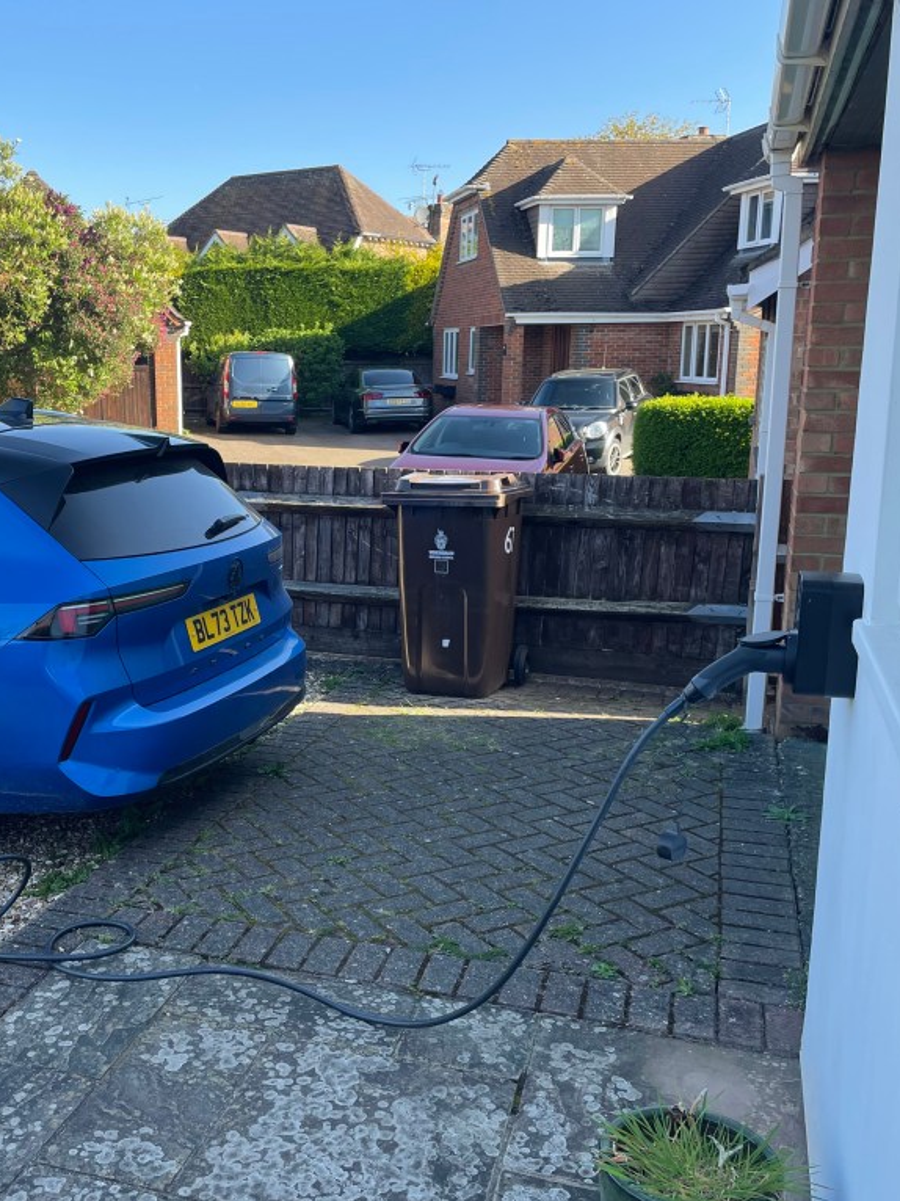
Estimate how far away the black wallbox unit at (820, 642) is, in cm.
259.8
